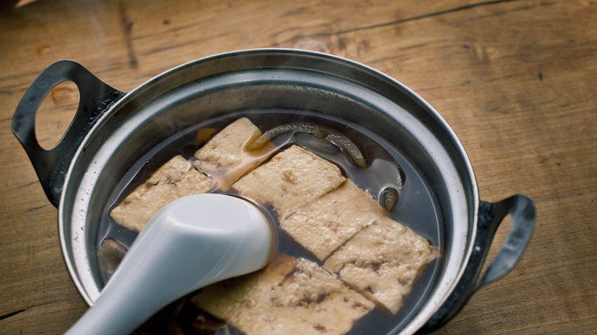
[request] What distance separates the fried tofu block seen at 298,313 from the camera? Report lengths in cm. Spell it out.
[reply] twenty-six centimetres
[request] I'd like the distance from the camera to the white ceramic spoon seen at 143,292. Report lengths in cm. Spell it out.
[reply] twenty-two centimetres
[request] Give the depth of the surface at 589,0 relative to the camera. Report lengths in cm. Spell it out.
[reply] thirty-eight centimetres
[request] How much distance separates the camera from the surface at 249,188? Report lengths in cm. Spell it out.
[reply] twenty-nine centimetres
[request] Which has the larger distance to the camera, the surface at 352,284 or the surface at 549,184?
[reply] the surface at 549,184
